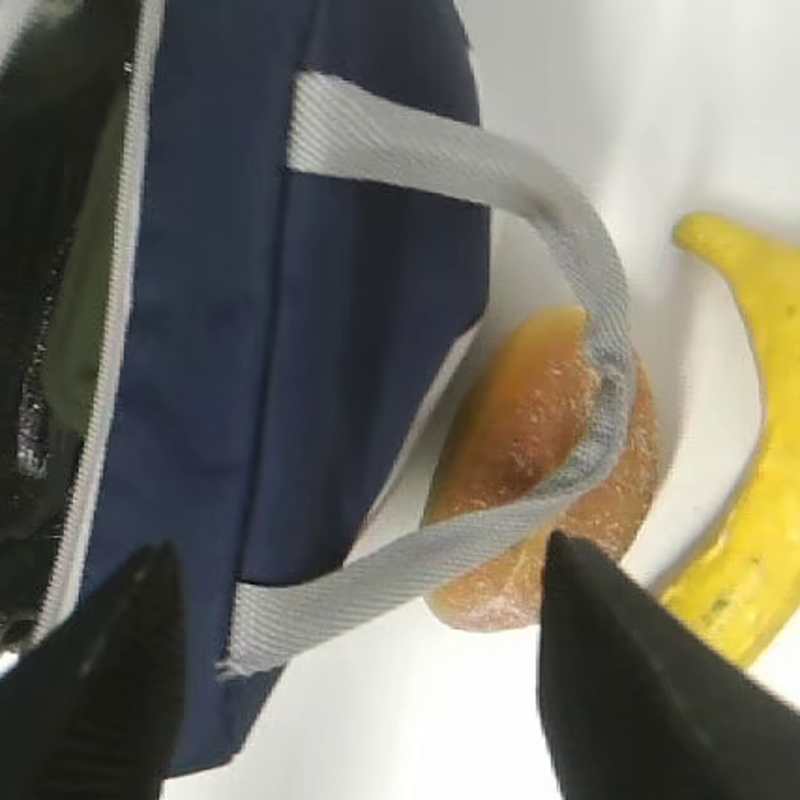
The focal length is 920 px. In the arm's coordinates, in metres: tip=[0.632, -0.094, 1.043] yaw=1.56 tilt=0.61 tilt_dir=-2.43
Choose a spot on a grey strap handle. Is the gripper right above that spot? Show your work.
Grey strap handle: pixel (602, 300)
Spot straight below the gripper: (597, 500)
Error right in the image ≈ 0.010 m
Error up in the image ≈ 0.058 m
Image right, in the arm's axes = (cos(yaw), sin(yaw)) = (cos(1.56), sin(1.56)) = (0.011, 1.000)
Image up, in the arm's axes = (-sin(yaw), cos(yaw)) = (-1.000, 0.011)
Move = error right × image right + error up × image up = 0.010 × (0.011, 1.000) + 0.058 × (-1.000, 0.011) = (-0.058, 0.011) m
Target = tip + move = (0.632, -0.094) + (-0.058, 0.011) = (0.574, -0.083) m
Length of the move = √((-0.058)² + 0.011²) = 0.059 m
Lined up (within 0.02 m)? 0.059 ≥ 0.02, so no
